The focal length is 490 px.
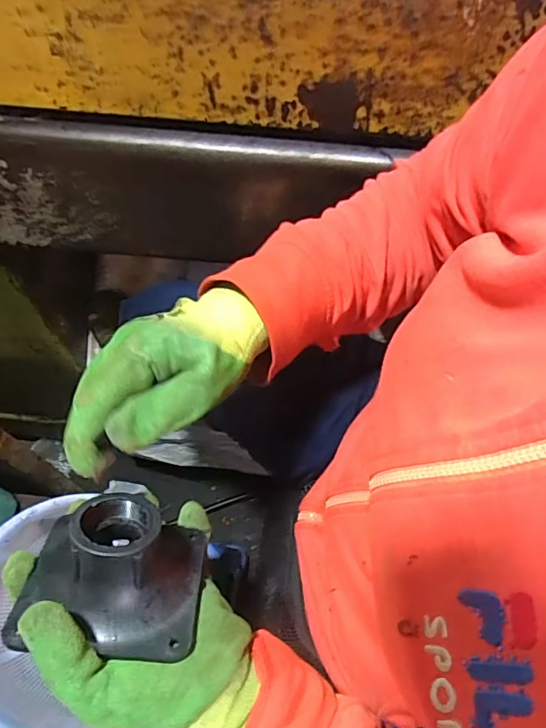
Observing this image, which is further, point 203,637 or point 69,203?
point 69,203

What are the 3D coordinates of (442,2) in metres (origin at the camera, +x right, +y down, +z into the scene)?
(0.117, -0.236, 0.379)

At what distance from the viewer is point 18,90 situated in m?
0.477

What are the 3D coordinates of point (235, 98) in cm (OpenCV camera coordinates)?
(-2.9, -20.9, 45.1)

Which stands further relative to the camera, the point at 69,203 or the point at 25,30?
the point at 69,203

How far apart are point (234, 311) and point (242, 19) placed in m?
0.233

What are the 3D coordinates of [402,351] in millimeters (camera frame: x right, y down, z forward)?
(72, -2, 274)

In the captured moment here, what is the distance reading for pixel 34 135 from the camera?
49.8 centimetres

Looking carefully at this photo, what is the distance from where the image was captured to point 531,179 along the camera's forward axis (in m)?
0.230

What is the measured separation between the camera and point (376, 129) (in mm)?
456

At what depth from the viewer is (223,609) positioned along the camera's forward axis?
0.259 metres

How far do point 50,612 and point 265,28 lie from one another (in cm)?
41.3

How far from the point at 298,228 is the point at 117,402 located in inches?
6.94

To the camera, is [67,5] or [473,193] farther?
[67,5]

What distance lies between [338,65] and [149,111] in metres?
0.167

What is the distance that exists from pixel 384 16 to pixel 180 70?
161mm

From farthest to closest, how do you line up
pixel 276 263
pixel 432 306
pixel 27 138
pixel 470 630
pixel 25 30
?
pixel 27 138, pixel 25 30, pixel 276 263, pixel 432 306, pixel 470 630

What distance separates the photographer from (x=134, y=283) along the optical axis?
3.098 ft

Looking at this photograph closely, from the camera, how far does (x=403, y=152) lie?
0.469 m

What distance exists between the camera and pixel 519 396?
19.9cm

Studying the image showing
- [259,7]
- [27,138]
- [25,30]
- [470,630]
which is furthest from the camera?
[27,138]

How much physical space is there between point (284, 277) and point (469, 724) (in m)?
0.264

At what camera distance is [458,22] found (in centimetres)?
38.7
